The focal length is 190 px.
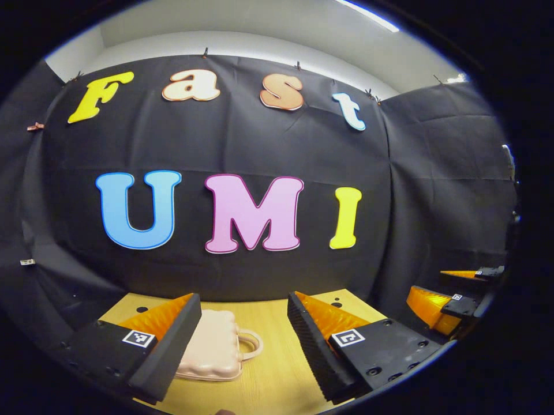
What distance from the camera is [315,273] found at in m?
0.780

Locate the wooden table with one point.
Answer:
(273, 369)

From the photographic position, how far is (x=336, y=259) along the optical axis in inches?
31.62

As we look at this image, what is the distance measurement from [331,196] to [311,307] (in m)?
0.679

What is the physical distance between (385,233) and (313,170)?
606 mm

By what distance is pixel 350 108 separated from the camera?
2.708 ft

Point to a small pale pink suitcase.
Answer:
(213,346)

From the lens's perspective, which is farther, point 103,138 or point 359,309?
point 359,309

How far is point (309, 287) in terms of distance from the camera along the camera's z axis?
787 millimetres

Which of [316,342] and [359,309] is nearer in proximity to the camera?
[316,342]

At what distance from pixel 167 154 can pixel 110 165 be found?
232mm

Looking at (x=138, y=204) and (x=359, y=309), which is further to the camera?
(x=359, y=309)

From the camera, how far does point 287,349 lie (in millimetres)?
455

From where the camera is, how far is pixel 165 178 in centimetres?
52.4

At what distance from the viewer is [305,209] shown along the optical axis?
0.714 metres

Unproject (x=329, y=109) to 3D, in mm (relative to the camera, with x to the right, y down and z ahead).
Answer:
(272, -535, 765)

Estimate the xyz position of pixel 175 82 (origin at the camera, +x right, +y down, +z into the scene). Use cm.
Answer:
(-38.1, -59.1, 51.0)

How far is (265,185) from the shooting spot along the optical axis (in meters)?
0.656

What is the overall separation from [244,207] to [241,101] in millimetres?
468
